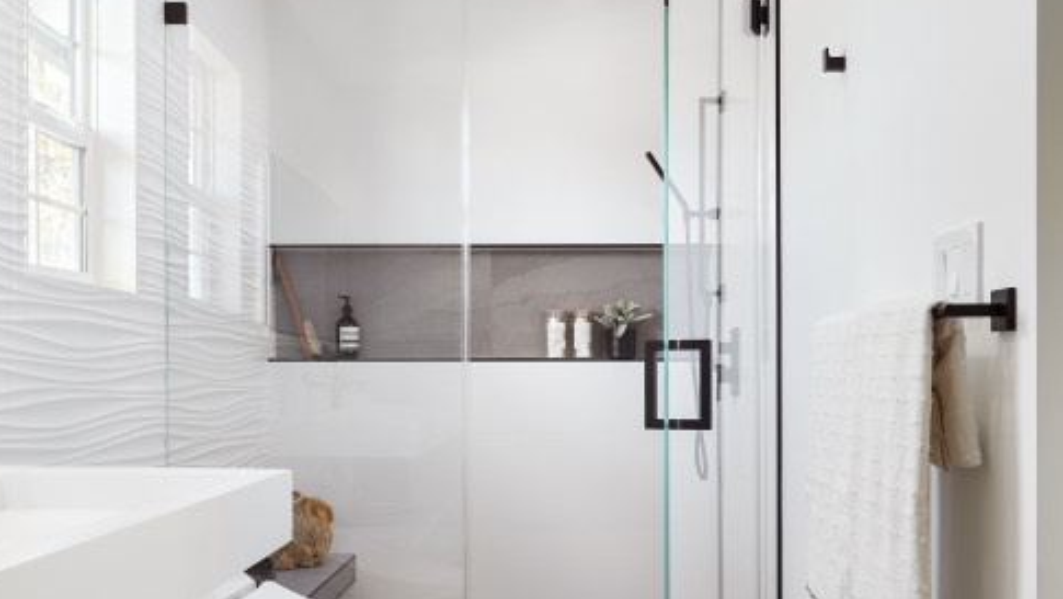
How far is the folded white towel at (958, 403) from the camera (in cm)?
186.5
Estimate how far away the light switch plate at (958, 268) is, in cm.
190.6
